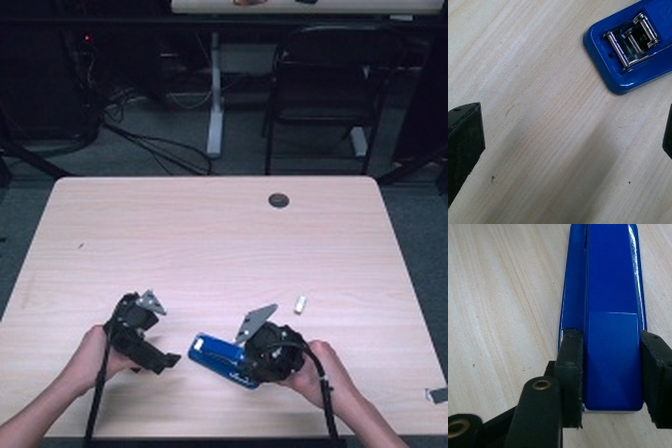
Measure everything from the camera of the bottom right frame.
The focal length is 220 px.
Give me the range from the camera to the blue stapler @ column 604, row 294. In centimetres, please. 10.0 centimetres
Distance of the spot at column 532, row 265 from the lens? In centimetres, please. 16.5 centimetres
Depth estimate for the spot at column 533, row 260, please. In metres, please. 0.166 metres
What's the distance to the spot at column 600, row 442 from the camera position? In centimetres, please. 13.7 centimetres
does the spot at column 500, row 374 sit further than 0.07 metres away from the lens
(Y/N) Y
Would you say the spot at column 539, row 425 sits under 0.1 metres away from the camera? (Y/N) Y
